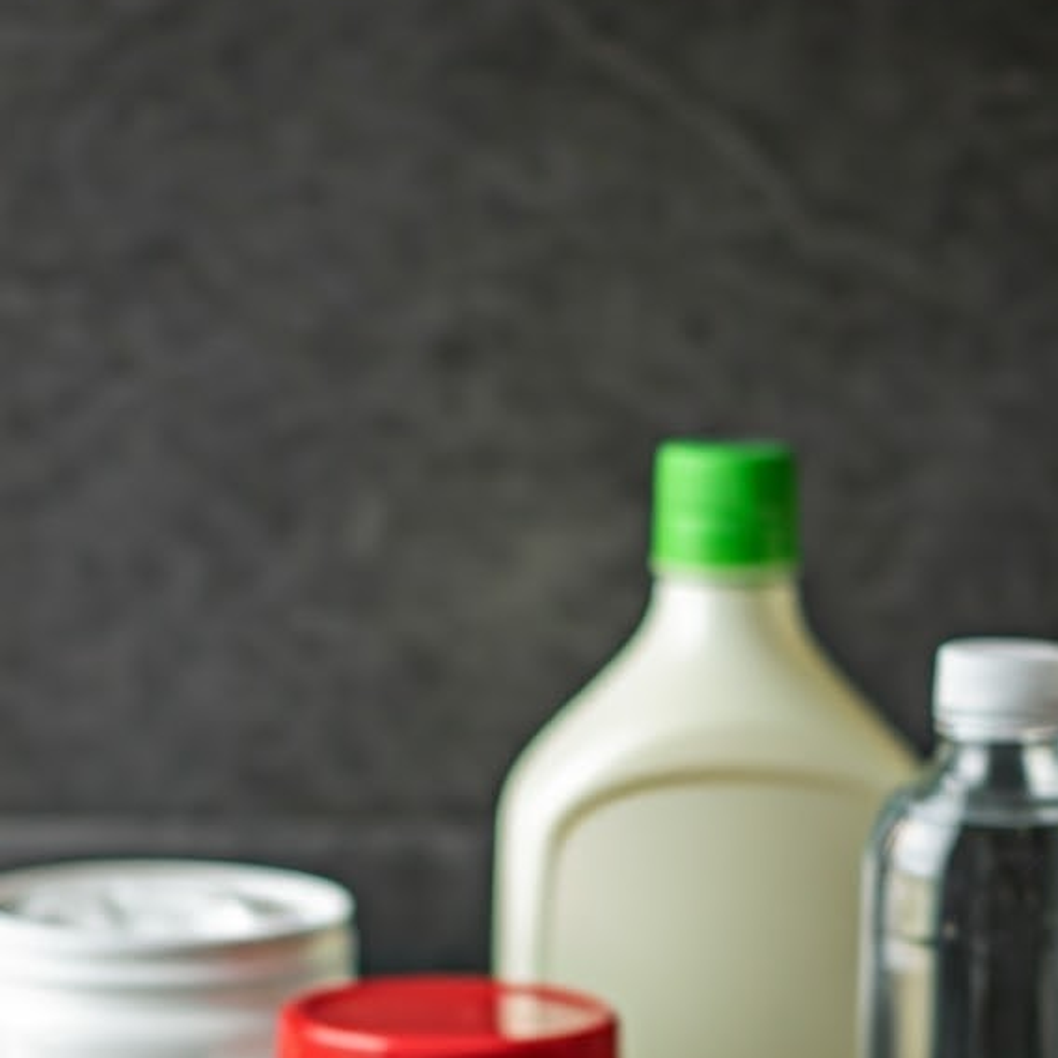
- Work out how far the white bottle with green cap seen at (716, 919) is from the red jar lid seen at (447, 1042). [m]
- About 0.11 meters
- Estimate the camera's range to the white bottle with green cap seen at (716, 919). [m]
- About 1.26 meters
